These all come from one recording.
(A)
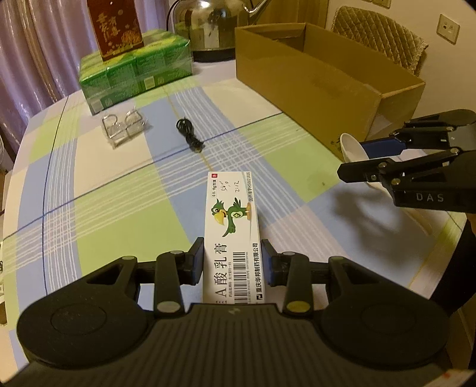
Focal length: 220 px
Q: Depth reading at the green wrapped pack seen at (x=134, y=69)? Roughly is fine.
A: Around 0.39 m
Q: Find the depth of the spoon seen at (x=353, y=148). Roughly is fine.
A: Around 0.19 m
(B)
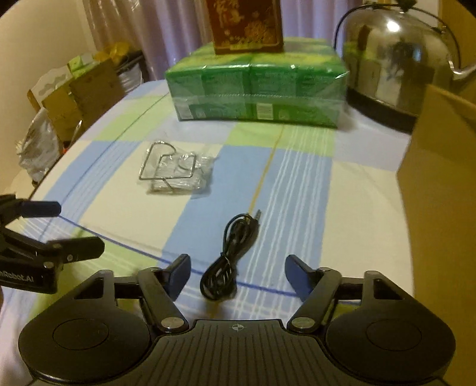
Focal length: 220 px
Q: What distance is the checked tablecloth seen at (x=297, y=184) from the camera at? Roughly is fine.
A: Around 0.24 m
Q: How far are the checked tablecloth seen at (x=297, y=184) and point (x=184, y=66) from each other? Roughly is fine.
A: Around 0.24 m
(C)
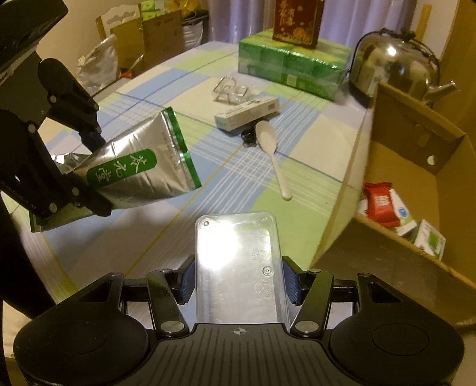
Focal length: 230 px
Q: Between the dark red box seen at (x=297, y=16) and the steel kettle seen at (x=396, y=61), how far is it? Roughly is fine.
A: Around 0.25 m
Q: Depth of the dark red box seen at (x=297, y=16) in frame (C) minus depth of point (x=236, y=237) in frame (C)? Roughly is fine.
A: Around 0.28 m
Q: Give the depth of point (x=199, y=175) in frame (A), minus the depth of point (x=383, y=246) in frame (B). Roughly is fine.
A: 0.12 m
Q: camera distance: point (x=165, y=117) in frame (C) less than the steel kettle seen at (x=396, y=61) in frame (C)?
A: Yep
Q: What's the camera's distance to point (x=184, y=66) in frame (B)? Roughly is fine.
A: Around 0.28 m
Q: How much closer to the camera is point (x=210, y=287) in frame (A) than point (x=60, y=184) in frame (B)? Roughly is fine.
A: 0.18 m
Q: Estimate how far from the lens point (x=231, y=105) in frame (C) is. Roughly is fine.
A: Around 0.45 m
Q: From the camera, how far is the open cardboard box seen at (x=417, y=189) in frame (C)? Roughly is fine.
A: Around 0.33 m
